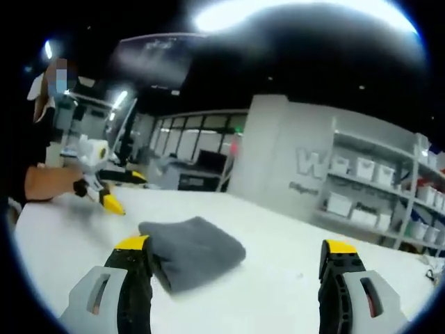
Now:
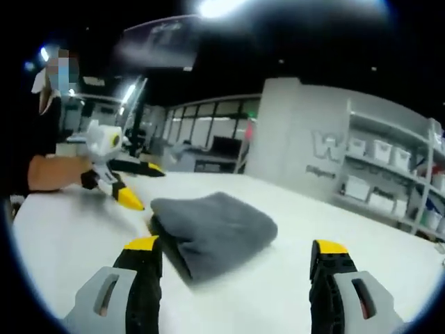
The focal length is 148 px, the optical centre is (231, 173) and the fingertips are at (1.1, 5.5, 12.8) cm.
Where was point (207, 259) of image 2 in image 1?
[184, 275]
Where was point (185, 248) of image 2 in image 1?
[166, 265]
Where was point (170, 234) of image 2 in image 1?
[153, 252]
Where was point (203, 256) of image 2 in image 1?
[181, 273]
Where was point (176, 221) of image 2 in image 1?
[159, 242]
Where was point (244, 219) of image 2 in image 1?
[217, 243]
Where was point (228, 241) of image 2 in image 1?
[202, 261]
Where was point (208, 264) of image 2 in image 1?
[186, 279]
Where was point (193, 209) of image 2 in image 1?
[174, 232]
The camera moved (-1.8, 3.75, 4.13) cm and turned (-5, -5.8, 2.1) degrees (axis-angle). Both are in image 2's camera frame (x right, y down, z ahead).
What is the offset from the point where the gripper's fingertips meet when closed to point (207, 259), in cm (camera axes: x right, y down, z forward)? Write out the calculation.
Same point in image 1: (184, 275)
Lens distortion: too large to triangulate
Estimated depth ≈ 15.1 cm
Right of the camera ≈ -2.9 cm
Down from the camera ≈ 10.2 cm
Offset = (right, down, depth) - fingertips = (-2.9, 10.2, 15.1) - (1.1, 5.5, 12.8) = (-4.0, 4.7, 2.3) cm
Between the fingers? no
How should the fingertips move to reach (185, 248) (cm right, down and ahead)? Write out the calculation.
Same point in image 1: (166, 265)
Lens distortion: too large to triangulate
Estimated depth ≈ 15.9 cm
Right of the camera ≈ -5.7 cm
Down from the camera ≈ 9.2 cm
Offset = (right, down, depth) - fingertips = (-5.7, 9.2, 15.9) - (1.1, 5.5, 12.8) = (-6.8, 3.7, 3.1) cm
Between the fingers? no
